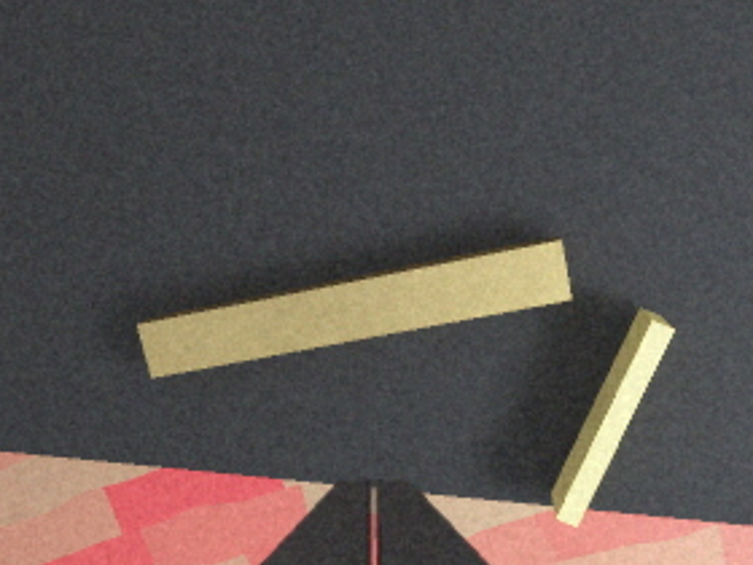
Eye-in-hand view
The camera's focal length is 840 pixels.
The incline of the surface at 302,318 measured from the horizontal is 0°.
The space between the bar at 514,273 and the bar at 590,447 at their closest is 2.7 centimetres.
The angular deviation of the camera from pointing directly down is 12°.
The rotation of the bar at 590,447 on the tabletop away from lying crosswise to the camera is 69°.
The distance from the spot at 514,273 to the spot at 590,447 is 7.1 centimetres.
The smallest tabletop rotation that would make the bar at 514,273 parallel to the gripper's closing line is 12°.
